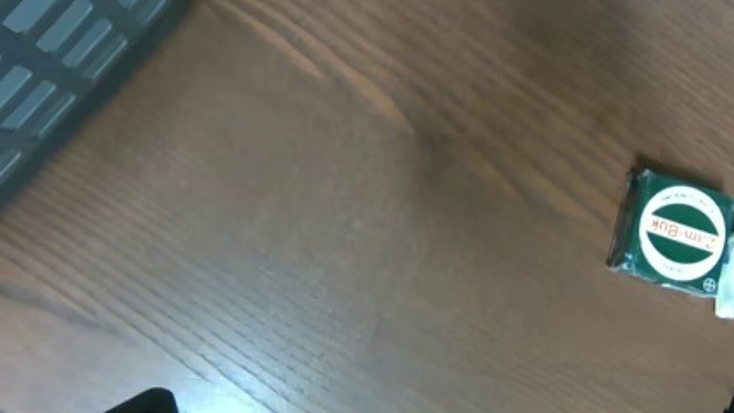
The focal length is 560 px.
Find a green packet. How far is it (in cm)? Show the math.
Location: (674, 223)
Edge pixels: (619, 217), (724, 248)
Size in the image = √((724 - 619)² + (248 - 217)²) = 109 px
True size ≈ 6.4 cm
Depth = focal length · true size / size in the image = 560 · 6.4 / 109 = 32.9 cm
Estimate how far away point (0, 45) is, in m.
0.201
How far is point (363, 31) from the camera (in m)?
0.339
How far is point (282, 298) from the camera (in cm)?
31.9
